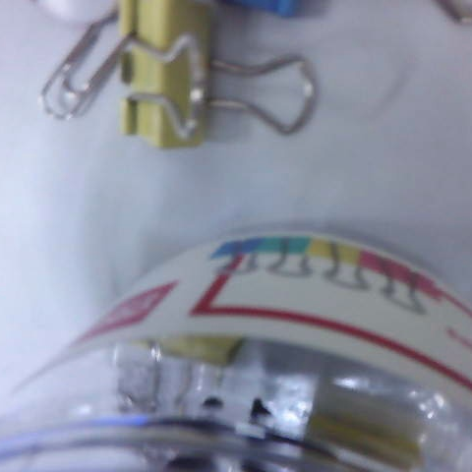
How far must you still advance to be level with the yellow clip seen at (160, 74)? 1.2 cm
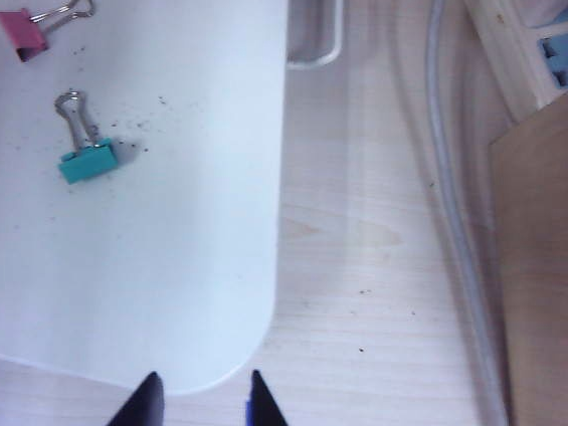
How far must you still advance to be level with the pink clip seen at (21, 35)? 18.4 cm
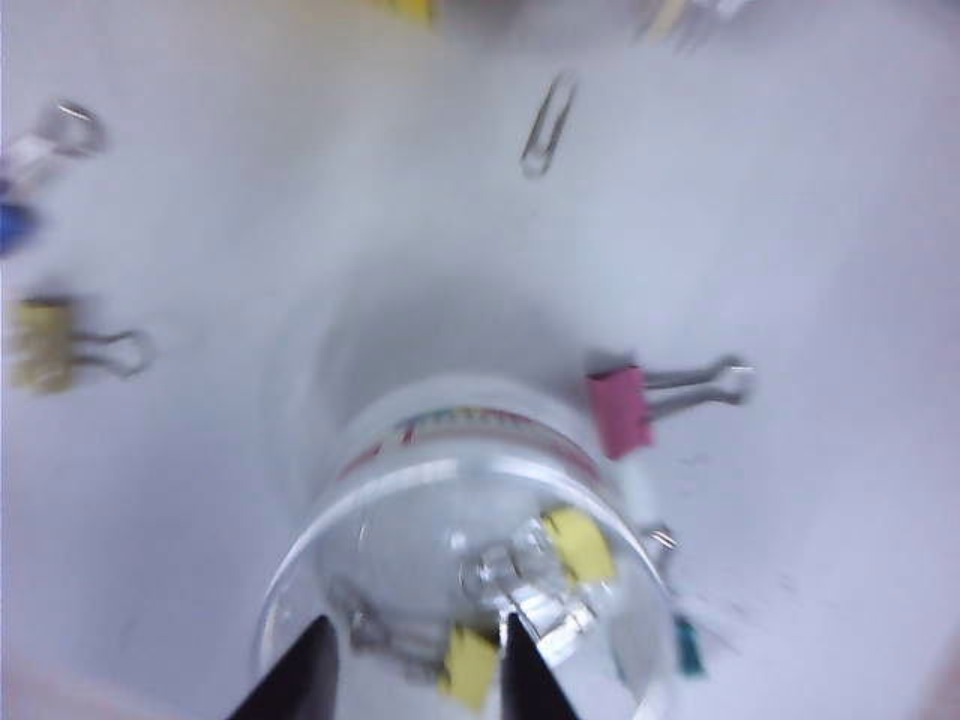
How far must you still advance to be level with the pink clip seen at (624, 414)? 10.6 cm
